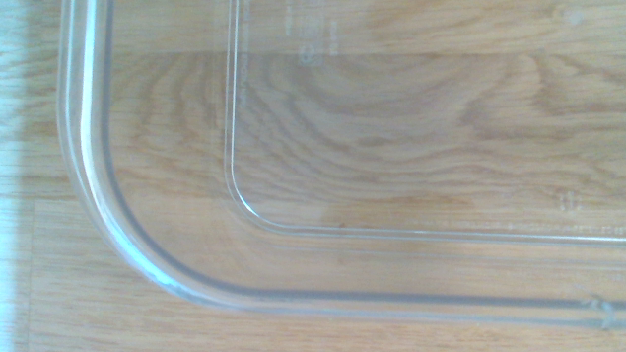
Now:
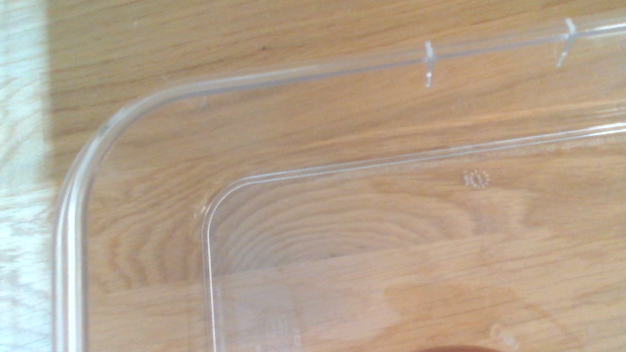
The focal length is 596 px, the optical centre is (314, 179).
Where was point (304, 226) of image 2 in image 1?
out of view
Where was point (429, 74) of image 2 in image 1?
out of view
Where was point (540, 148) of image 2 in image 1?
out of view
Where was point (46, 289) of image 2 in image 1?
out of view
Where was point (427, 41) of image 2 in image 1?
out of view
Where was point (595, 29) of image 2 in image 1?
out of view
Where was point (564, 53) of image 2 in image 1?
out of view
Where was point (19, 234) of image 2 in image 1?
out of view
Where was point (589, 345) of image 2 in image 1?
out of view
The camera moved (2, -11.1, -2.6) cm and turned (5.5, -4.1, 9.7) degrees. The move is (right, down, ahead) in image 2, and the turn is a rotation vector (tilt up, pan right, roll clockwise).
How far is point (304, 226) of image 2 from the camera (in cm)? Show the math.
In image 1: out of view, so can't triangulate
Depth by eye ≈ 24.8 cm
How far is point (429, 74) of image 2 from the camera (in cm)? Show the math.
In image 1: out of view, so can't triangulate
Depth by eye ≈ 25.2 cm
